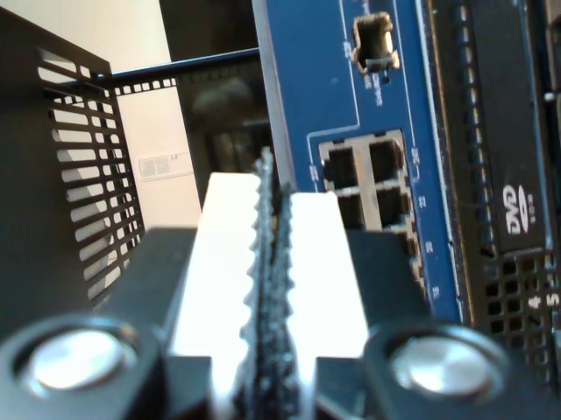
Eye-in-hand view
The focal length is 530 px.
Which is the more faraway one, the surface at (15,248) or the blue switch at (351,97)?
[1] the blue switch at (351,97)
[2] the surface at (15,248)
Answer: [2]
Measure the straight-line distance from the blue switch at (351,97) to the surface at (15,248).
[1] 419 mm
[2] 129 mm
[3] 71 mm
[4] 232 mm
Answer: [4]
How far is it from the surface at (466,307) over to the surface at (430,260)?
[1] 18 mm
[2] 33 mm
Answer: [1]
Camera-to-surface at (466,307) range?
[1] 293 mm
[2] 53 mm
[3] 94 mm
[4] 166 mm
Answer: [4]
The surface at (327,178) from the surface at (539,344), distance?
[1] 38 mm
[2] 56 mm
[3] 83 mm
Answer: [3]
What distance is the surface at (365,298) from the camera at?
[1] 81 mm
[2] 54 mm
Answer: [1]
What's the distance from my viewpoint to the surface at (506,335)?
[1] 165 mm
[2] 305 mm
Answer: [1]
